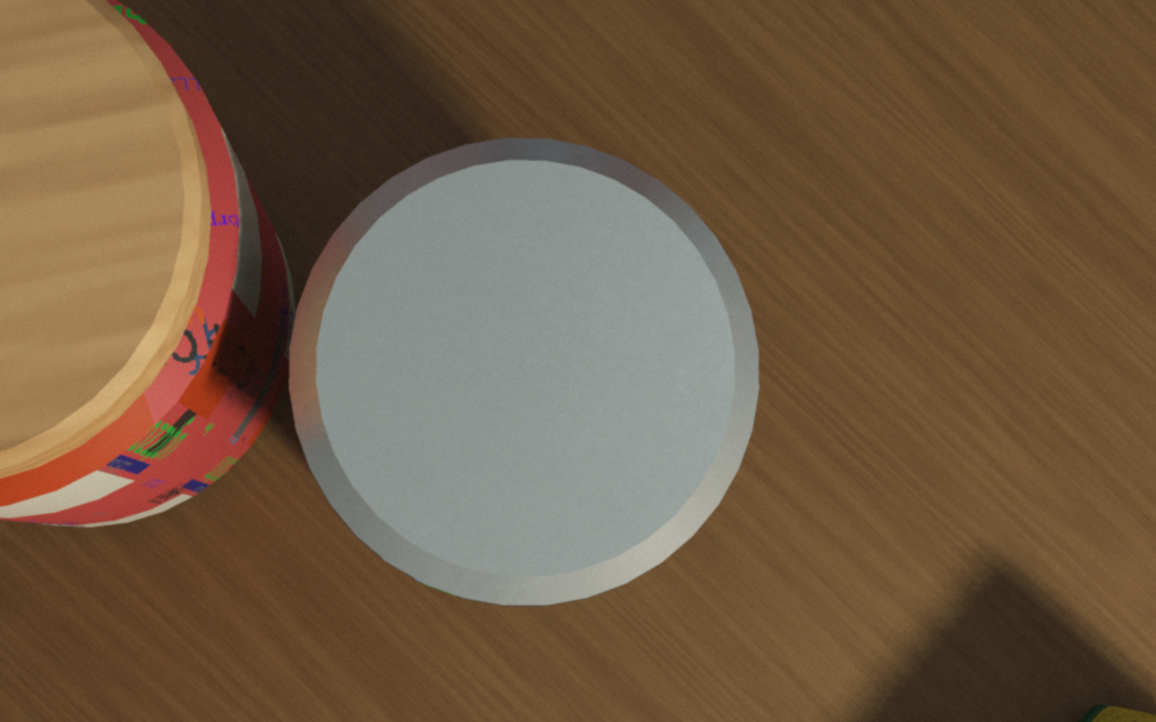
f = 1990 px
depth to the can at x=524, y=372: 0.275m.
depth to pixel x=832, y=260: 0.404m.
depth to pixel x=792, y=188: 0.405m.
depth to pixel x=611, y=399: 0.276m.
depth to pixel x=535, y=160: 0.278m.
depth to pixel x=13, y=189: 0.264m.
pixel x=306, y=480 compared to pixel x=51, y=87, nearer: Pixel x=51, y=87.
